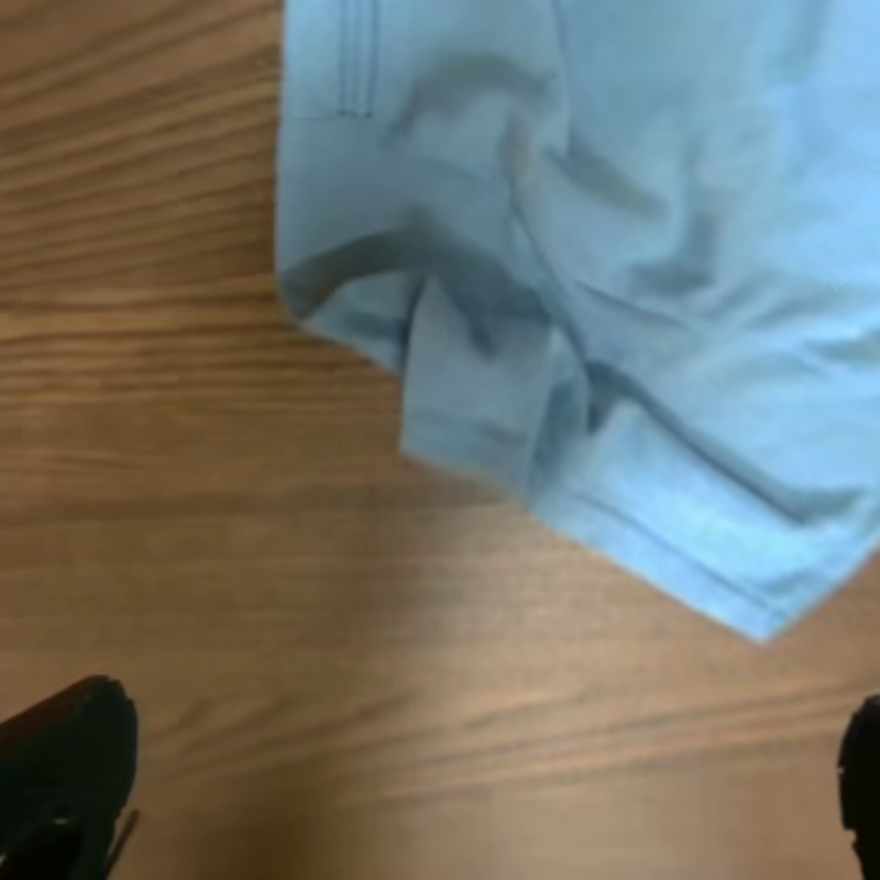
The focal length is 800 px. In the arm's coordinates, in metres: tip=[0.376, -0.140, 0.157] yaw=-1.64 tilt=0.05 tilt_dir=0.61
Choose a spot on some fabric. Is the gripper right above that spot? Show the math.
Fabric: at (766, 248)
Where the gripper would land: (507, 342)
Offset right in the picture ≈ 0.073 m
Offset up in the picture ≈ 0.028 m
Picture right, in the arm's axes = (cos(yaw), sin(yaw)) = (cos(-1.64), sin(-1.64)) = (-0.069, -0.998)
Picture up, in the arm's axes = (-sin(yaw), cos(yaw)) = (0.998, -0.069)
Move = offset right · picture right + offset up · picture up = 0.073 · (-0.069, -0.998) + 0.028 · (0.998, -0.069) = (0.023, -0.075) m
Target = tip + move = (0.376, -0.140) + (0.023, -0.075) = (0.399, -0.215) m
Distance to move = √(0.023² + (-0.075)²) = 0.078 m
Lined up (within 0.02 m)? 0.078 ≥ 0.02, so no
